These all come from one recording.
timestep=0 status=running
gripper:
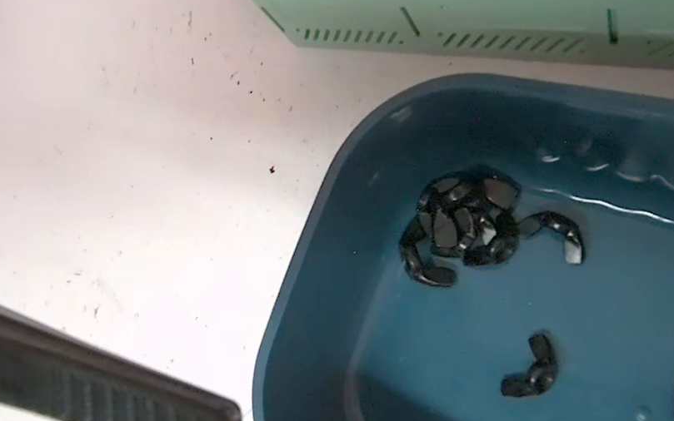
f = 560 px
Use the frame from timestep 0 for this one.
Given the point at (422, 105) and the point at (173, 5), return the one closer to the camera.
I'd say the point at (422, 105).
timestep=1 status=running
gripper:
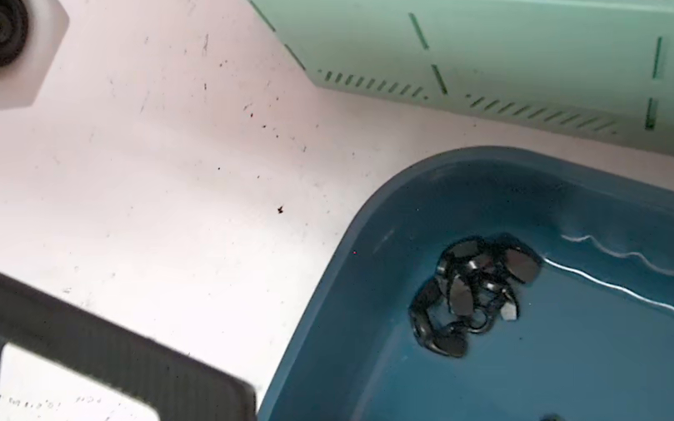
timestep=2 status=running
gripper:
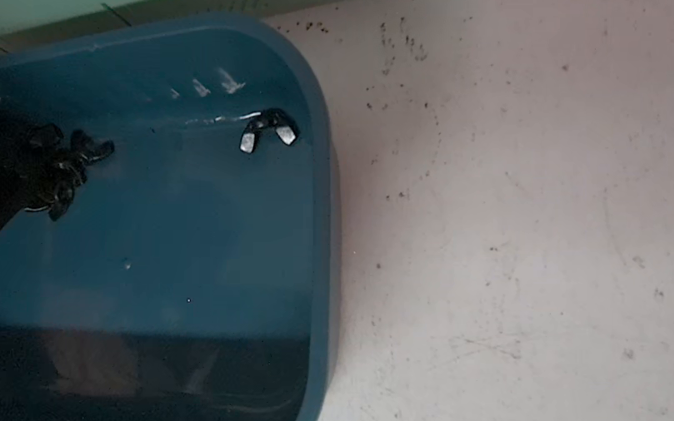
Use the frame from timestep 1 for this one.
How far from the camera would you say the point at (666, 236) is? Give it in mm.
About 201 mm from the camera.
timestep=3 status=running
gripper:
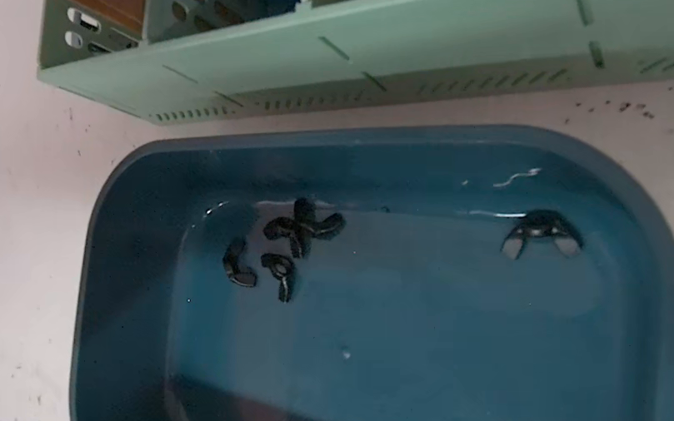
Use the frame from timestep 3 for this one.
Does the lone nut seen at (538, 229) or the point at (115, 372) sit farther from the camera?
The point at (115, 372) is further away.
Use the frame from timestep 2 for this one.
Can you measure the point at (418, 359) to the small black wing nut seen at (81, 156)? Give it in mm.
About 197 mm apart.
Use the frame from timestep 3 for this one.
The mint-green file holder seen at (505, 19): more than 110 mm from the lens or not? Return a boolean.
True
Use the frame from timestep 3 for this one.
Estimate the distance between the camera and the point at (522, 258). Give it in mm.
I'd estimate 241 mm.
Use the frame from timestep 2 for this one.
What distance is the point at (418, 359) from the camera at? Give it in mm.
About 238 mm from the camera.
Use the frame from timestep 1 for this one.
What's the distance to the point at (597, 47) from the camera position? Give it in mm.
Somewhere near 208 mm.
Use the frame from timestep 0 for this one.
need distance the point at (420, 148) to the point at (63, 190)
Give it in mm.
Close to 293 mm.
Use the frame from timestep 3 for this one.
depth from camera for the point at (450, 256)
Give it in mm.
About 254 mm.
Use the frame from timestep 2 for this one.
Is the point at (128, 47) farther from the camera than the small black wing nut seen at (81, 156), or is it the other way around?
The small black wing nut seen at (81, 156) sits farther back.
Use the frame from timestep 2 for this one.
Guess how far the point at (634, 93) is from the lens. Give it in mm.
It's about 235 mm away.
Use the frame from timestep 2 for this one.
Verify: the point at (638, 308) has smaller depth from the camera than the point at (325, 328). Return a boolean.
False
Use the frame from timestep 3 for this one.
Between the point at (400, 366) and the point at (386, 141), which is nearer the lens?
The point at (386, 141), by the look of it.
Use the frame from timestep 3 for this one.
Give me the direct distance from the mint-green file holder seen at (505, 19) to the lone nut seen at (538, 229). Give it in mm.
It comes to 81 mm.
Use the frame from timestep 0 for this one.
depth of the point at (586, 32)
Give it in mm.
The depth is 248 mm.
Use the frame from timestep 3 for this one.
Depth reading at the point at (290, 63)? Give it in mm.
Looks like 241 mm.
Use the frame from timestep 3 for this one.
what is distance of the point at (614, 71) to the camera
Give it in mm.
Maybe 229 mm.
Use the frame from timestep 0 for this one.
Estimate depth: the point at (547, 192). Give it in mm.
258 mm, roughly.
